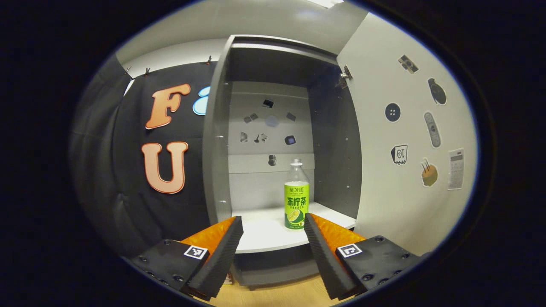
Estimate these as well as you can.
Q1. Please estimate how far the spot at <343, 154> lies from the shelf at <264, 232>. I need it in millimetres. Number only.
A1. 344

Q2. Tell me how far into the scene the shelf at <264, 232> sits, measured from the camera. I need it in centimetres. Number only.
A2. 30.0

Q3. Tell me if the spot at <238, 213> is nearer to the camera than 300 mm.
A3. no

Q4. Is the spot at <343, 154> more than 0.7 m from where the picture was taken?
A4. no

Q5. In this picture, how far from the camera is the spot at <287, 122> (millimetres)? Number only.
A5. 561

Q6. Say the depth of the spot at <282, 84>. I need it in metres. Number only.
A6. 0.571

